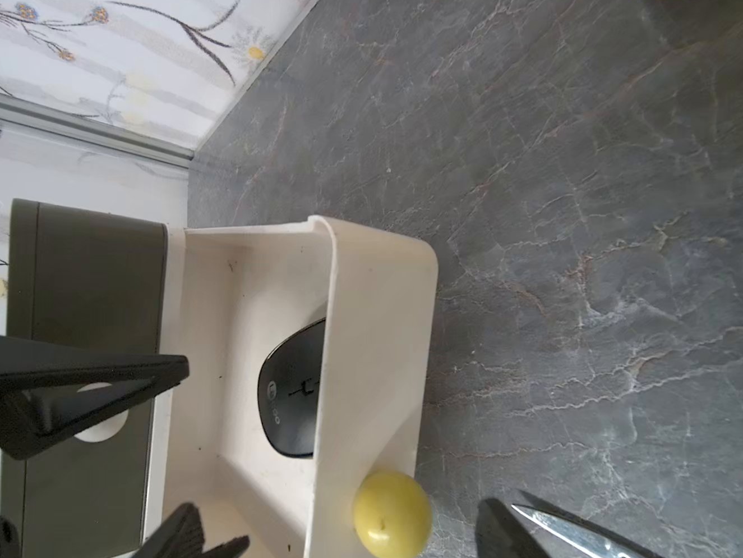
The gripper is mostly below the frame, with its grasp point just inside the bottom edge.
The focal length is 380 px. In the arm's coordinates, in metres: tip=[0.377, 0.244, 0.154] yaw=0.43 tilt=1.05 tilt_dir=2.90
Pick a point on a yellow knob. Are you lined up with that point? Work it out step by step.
Yellow knob: at (392, 524)
Where the gripper would land if lowered straight down: (577, 450)
Gap right in the image ≈ -0.016 m
Gap up in the image ≈ -0.013 m
Image right, in the arm's axes = (cos(yaw), sin(yaw)) = (cos(0.43), sin(0.43)) = (0.909, 0.417)
Image up, in the arm's axes = (-sin(yaw), cos(yaw)) = (-0.417, 0.909)
Move = gap right × image right + gap up × image up = -0.016 × (0.909, 0.417) + (-0.013) × (-0.417, 0.909) = (-0.009, -0.018) m
New position = tip + move = (0.377, 0.244) + (-0.009, -0.018) = (0.368, 0.226) m
Distance to move = √((-0.009)² + (-0.018)²) = 0.02012 m
Lined up (within 0.02 m)? 0.02012 ≥ 0.02, so no
